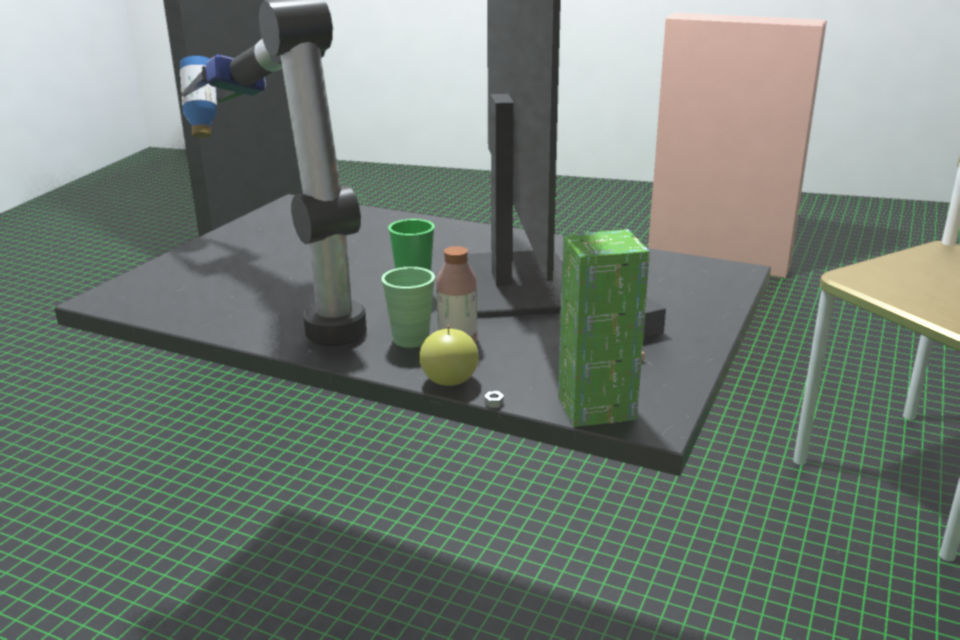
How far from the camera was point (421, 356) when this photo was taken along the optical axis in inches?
43.10

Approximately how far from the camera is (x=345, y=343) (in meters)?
1.207

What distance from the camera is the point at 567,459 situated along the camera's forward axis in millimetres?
2126

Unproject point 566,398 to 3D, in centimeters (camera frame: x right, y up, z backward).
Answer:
(9.8, -8.9, -104.4)

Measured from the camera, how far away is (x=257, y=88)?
144.9cm

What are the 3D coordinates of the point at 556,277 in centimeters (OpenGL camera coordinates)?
(11.5, 6.4, -138.1)

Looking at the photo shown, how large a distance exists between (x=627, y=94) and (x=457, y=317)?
2974 mm

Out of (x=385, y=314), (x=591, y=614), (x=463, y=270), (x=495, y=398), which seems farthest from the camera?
(x=591, y=614)

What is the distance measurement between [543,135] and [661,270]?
46.7cm

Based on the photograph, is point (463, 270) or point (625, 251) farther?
point (463, 270)

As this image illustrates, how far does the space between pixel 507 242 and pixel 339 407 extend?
1.145m

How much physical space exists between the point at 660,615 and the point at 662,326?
0.701 meters

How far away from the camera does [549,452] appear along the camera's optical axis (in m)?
2.153

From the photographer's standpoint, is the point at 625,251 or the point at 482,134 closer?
the point at 625,251

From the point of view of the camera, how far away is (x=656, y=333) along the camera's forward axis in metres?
1.226

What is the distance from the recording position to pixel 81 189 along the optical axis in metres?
4.026

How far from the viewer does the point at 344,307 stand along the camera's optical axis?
1.206 m
